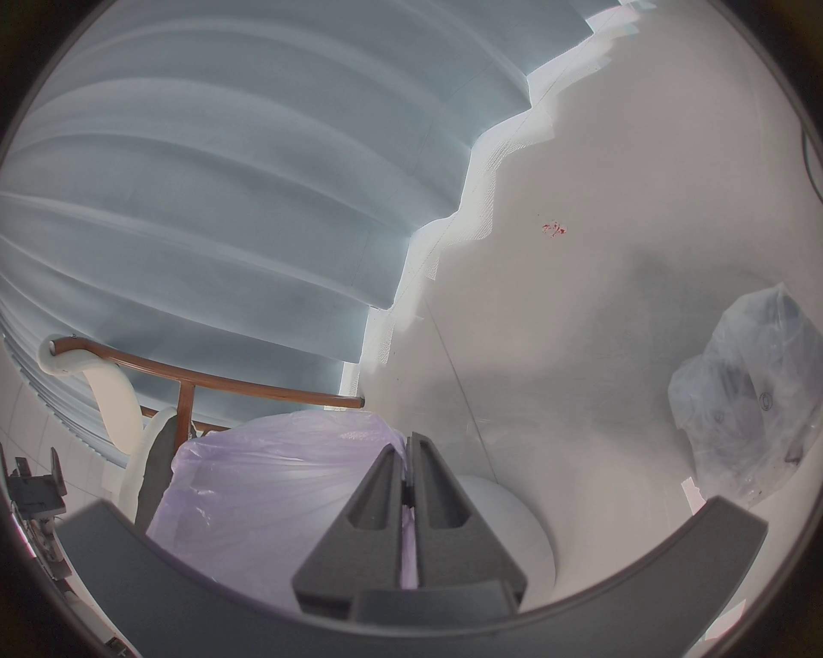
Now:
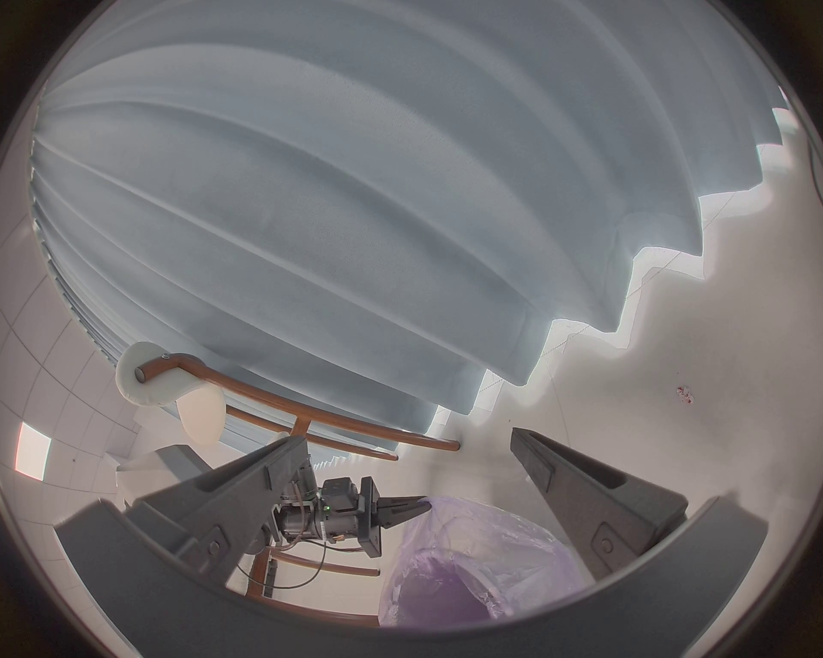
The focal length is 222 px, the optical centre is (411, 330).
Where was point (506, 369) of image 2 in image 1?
[364, 289]
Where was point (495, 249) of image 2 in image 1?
[305, 167]
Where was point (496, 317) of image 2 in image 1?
[331, 233]
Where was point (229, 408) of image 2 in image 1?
[145, 408]
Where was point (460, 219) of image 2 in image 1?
[265, 149]
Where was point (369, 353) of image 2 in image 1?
[235, 307]
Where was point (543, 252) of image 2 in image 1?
[318, 139]
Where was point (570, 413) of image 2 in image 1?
[440, 315]
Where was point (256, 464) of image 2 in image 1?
on the gripper
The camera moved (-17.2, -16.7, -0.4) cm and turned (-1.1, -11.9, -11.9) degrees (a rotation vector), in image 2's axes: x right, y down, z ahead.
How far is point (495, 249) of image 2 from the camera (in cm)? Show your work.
Match in image 1: (305, 167)
Lens distortion: too large to triangulate
Depth by eye: about 30.1 cm
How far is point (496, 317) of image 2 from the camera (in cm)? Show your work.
Match in image 1: (331, 233)
Lens distortion: too large to triangulate
Depth by eye: about 36.7 cm
